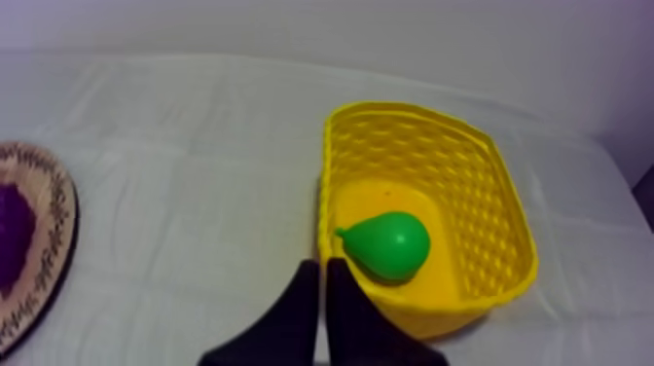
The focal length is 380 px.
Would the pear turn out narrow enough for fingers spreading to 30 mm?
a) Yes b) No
b
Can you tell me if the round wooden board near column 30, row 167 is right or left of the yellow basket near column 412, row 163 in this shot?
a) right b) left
b
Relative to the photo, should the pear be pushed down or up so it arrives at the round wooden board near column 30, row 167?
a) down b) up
b
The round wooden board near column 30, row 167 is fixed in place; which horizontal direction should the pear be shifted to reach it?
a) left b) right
a
